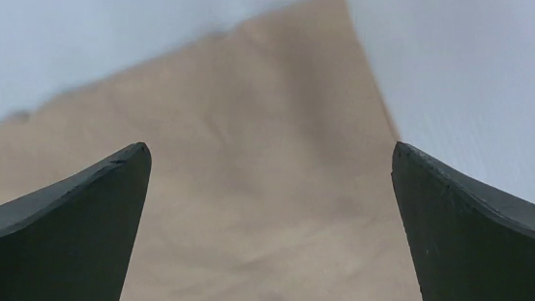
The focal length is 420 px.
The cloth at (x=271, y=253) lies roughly 105 millimetres from the fingertips.
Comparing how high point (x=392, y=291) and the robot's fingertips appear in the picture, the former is lower.
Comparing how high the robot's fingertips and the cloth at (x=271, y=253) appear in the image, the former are higher.
